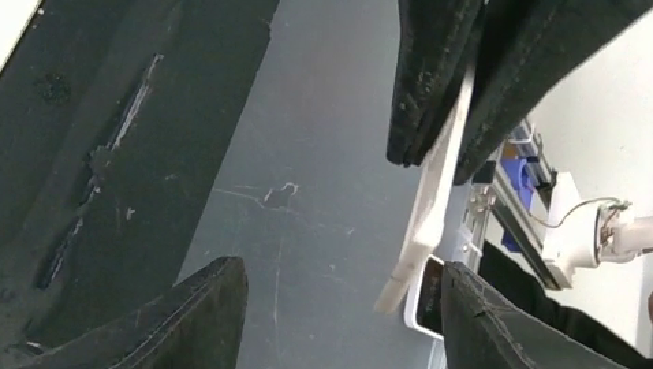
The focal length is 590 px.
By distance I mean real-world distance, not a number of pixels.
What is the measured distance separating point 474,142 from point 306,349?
0.36 m

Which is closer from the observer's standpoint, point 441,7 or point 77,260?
point 441,7

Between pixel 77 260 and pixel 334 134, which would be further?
pixel 334 134

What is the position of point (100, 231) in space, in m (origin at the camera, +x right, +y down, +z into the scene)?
(-0.114, 0.024, 0.305)

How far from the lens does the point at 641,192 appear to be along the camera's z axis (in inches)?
84.33

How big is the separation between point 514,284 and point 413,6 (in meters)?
0.95

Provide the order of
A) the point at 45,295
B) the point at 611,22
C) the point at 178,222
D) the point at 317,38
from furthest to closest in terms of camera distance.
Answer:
1. the point at 317,38
2. the point at 178,222
3. the point at 45,295
4. the point at 611,22

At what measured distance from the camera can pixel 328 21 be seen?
460mm

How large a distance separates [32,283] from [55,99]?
8.6 cm

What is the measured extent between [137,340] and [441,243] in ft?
1.87

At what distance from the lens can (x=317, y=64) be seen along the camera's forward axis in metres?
0.45

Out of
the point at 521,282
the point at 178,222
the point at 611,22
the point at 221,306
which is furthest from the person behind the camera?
the point at 521,282

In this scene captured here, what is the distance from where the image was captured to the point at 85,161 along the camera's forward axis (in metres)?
0.30

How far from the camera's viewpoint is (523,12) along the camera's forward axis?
94 millimetres

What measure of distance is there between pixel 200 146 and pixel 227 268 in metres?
0.23

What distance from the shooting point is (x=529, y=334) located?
0.301 ft

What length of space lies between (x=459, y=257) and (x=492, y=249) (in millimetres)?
269

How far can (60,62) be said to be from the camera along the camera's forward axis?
11.35 inches

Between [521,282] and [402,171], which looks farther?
[521,282]

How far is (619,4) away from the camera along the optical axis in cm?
8.2

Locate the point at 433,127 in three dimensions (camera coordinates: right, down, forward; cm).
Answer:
(2.2, -1.1, 11.9)

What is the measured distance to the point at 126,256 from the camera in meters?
0.32

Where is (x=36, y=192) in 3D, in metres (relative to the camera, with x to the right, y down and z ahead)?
(-0.133, 0.004, 0.280)
